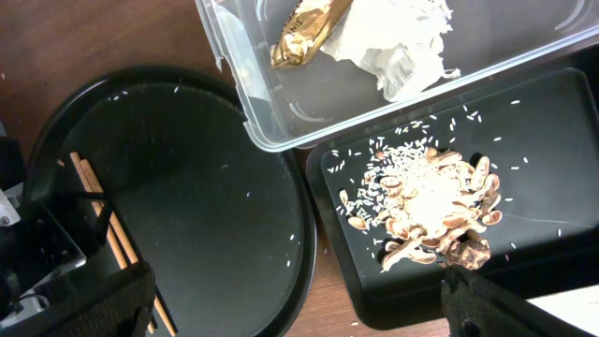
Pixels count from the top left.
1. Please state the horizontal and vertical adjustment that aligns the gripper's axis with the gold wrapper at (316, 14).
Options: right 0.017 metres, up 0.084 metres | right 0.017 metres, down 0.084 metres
right 0.017 metres, up 0.084 metres
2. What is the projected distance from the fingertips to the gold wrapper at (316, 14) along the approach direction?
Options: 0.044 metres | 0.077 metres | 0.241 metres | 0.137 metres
0.241 metres
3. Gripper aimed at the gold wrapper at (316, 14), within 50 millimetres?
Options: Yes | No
No
